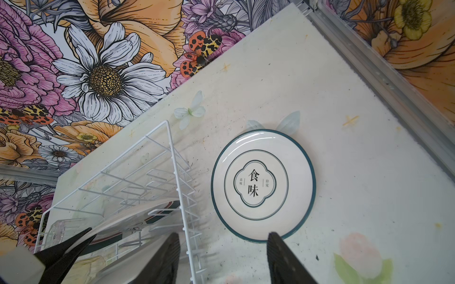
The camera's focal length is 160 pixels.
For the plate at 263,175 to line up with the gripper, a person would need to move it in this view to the left.
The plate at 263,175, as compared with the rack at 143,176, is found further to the right in the image.
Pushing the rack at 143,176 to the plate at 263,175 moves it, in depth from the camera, closer
